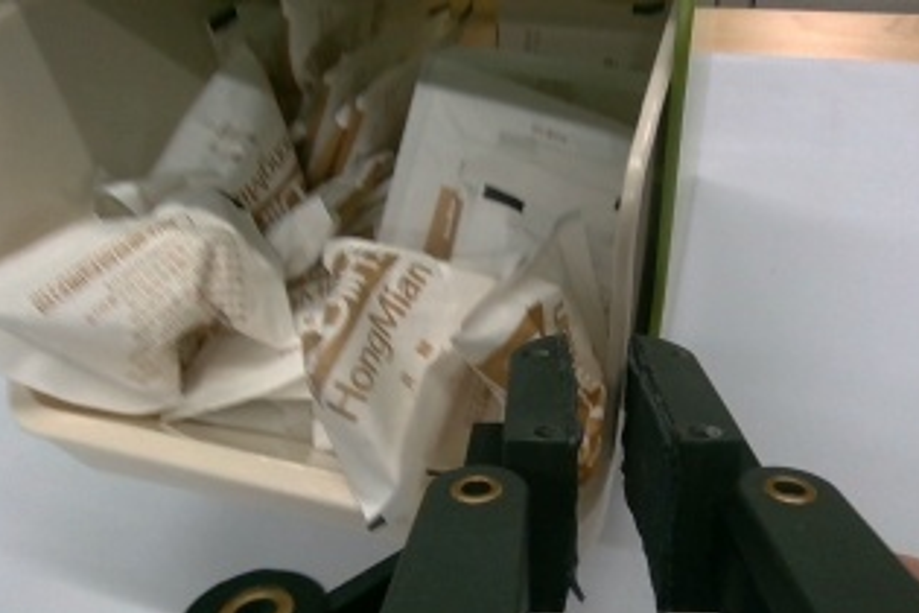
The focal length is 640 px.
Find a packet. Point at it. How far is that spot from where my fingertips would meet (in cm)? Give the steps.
Where the fingertips would meet: at (594, 386), depth: about 11.2 cm
Packet: at (97, 310), depth: about 10.9 cm
Forward = object depth - fingertip depth = 10.9 - 11.2 = -0.3 cm
Right of the fingertips: about -8.6 cm
Down from the fingertips: about -1.3 cm
Total distance = sqrt(forward^2 + right^2 + down^2) = sqrt((-0.3)^2 + (-8.6)^2 + (-1.3)^2) = 8.7 cm
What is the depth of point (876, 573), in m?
0.057
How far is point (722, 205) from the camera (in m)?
0.245
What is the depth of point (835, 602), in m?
0.054
